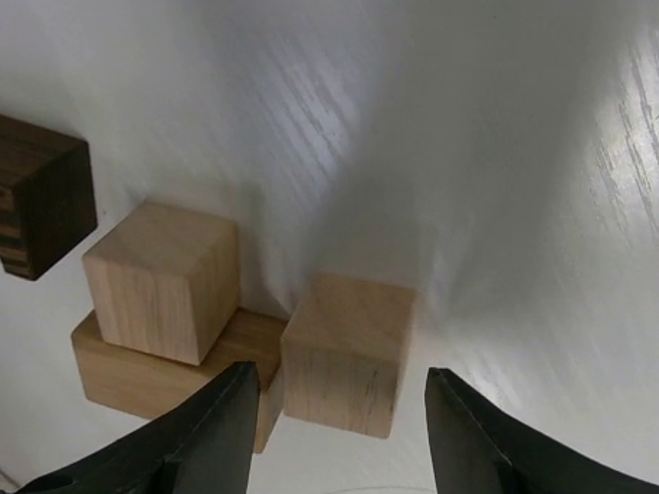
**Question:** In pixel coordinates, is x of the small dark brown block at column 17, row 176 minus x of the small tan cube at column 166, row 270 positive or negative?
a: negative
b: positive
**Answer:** a

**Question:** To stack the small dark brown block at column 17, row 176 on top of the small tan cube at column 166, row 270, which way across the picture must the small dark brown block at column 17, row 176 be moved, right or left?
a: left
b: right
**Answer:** b

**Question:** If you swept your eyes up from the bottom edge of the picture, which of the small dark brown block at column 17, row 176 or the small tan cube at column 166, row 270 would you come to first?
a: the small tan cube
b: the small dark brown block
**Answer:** a

